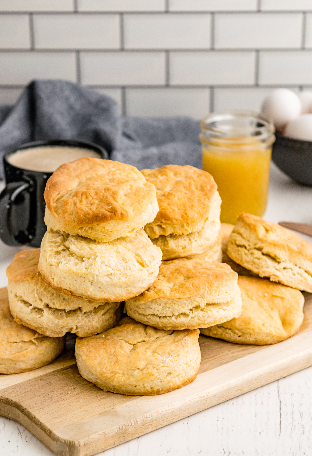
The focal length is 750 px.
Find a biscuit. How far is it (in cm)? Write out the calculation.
Pixel: (99, 266)
Endpoints: (39, 263), (158, 267)
Apparent size = √((158 - 39)² + (267 - 263)²) = 119 px
Actual size ≈ 6.9 cm
Distance from the camera = focal length · actual size / apparent size = 750 · 6.9 / 119 = 43.5 cm
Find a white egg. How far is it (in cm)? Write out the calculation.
Pixel: (281, 107)
Endpoints: (273, 121), (292, 90)
Apparent size = √((292 - 273)² + (121 - 90)²) = 36 px
Actual size ≈ 3.5 cm
Distance from the camera = focal length · actual size / apparent size = 750 · 3.5 / 36 = 72.9 cm
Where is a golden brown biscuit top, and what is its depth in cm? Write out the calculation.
Pixel: (133, 348)
Endpoints: (77, 351), (197, 337)
Apparent size = √((197 - 77)² + (351 - 337)²) = 121 px
Actual size ≈ 7.2 cm
Distance from the camera = focal length · actual size / apparent size = 750 · 7.2 / 121 = 44.6 cm
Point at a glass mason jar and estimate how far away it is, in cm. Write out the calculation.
Pixel: (238, 160)
Endpoints: (232, 110), (235, 223)
Apparent size = √((235 - 232)² + (223 - 110)²) = 113 px
Actual size ≈ 9.7 cm
Distance from the camera = focal length · actual size / apparent size = 750 · 9.7 / 113 = 64.4 cm
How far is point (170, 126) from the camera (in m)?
0.846
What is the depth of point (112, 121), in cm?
78.4
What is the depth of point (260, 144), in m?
0.637
